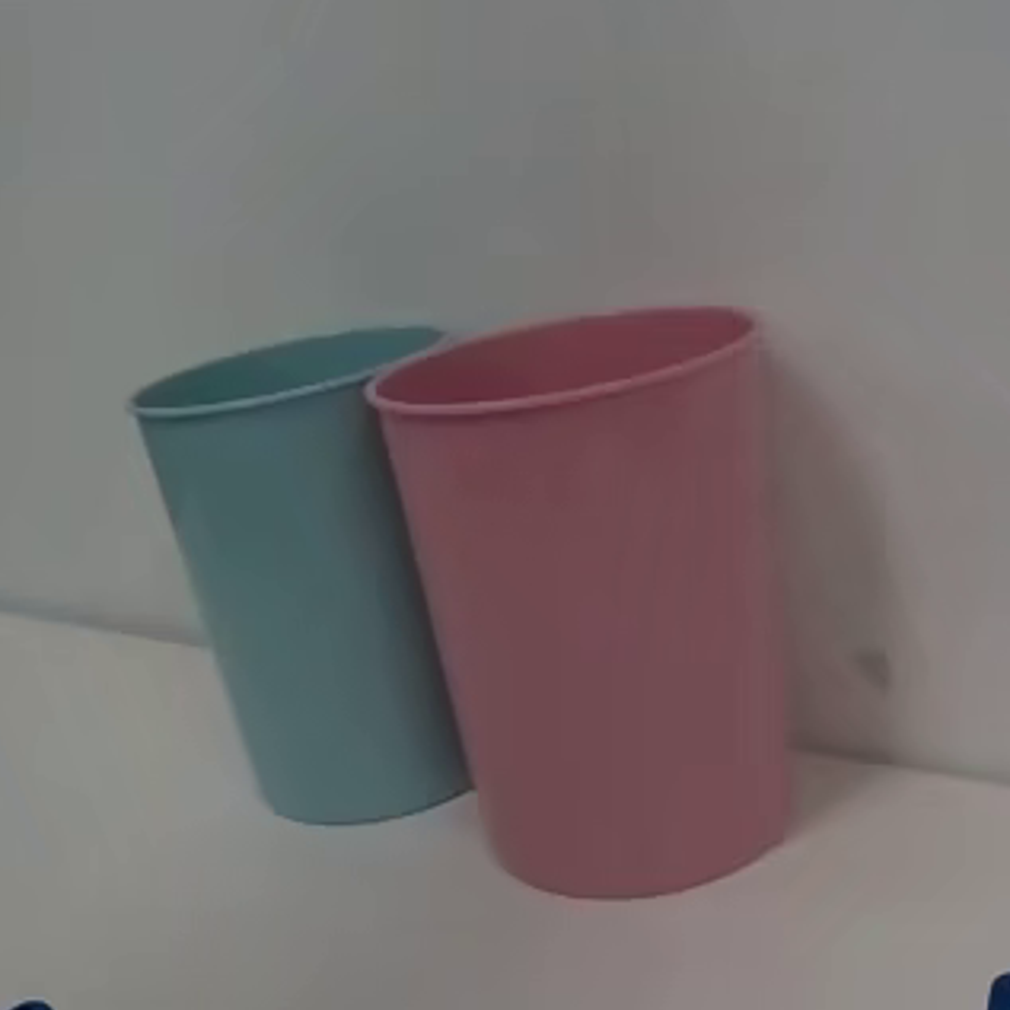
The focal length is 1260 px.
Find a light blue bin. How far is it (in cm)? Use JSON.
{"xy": [281, 505], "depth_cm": 56.9}
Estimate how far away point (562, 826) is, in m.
0.542
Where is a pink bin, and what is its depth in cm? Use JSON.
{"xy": [594, 552], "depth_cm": 47.6}
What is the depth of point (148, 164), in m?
0.733
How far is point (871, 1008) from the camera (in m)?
0.453
